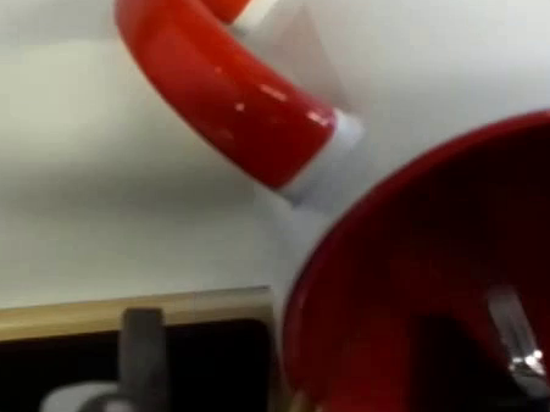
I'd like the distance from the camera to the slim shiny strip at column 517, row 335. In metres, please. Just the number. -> 0.199
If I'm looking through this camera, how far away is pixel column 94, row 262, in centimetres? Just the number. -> 29.3
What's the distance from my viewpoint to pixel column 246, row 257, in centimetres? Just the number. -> 30.4
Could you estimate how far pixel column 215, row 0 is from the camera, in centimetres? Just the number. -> 21.8
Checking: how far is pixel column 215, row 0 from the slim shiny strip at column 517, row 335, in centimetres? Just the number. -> 10.2
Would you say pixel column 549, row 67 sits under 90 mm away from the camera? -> No
